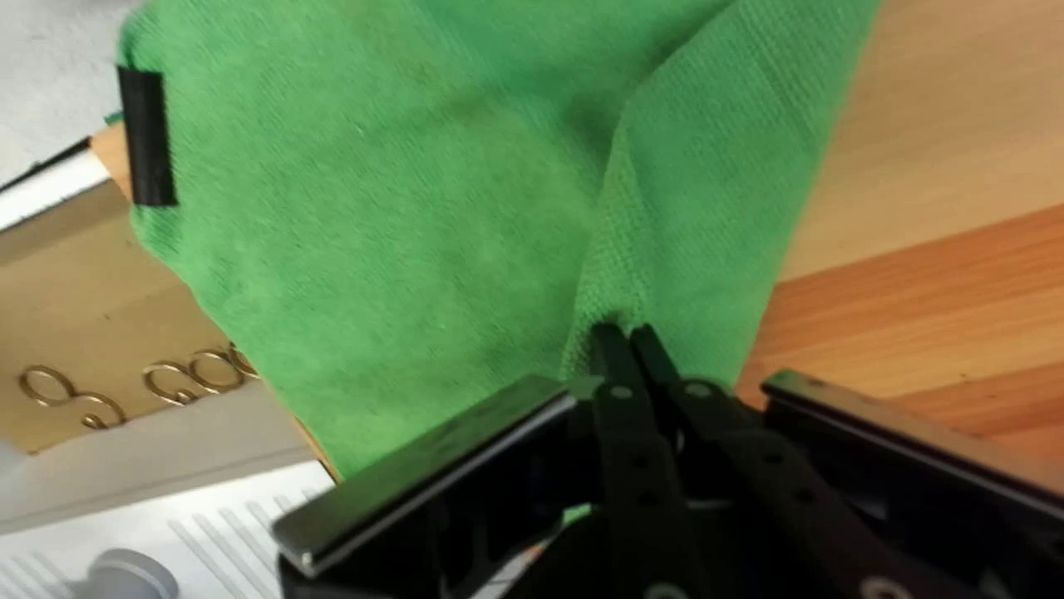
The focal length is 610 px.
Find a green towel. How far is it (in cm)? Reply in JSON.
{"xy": [482, 175], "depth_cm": 21.5}
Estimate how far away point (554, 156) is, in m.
0.206
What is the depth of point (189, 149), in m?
0.228
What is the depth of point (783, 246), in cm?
20.2
